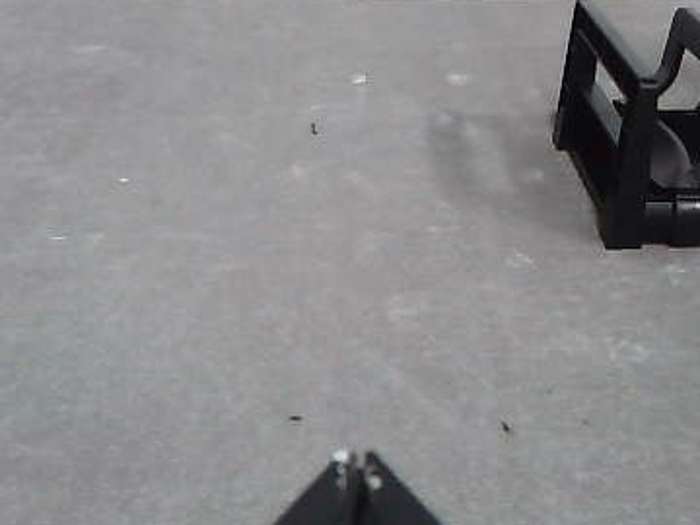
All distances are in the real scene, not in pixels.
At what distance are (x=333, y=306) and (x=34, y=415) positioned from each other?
0.122 m

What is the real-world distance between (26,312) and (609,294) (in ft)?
0.784

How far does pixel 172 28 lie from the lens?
0.662 meters

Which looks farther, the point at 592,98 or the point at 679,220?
the point at 592,98

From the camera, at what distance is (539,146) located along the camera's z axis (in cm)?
49.4

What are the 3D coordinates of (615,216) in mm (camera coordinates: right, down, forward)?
(119, -20, 397)

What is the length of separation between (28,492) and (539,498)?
0.523 feet

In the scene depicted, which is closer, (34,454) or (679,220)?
(34,454)

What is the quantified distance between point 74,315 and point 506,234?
196mm

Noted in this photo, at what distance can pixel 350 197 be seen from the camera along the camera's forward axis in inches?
17.36

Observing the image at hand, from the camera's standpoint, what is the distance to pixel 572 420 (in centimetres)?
30.3

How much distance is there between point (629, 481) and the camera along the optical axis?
28.0 centimetres

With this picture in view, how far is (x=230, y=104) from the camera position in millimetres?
539

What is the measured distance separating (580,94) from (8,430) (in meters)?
0.327

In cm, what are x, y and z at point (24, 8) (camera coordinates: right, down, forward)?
(-25.0, -19.5, 69.5)

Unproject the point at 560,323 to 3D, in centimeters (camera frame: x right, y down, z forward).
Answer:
(8.4, 2.5, 35.2)

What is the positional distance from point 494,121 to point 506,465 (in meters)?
0.285

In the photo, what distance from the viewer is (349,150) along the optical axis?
1.600 ft

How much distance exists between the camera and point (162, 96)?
0.549 metres

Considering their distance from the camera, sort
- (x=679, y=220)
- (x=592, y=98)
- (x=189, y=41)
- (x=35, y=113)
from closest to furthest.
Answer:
(x=679, y=220)
(x=592, y=98)
(x=35, y=113)
(x=189, y=41)

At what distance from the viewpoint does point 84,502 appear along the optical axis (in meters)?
0.270

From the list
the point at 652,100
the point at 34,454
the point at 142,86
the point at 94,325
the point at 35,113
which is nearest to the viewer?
the point at 34,454

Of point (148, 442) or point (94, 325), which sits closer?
point (148, 442)
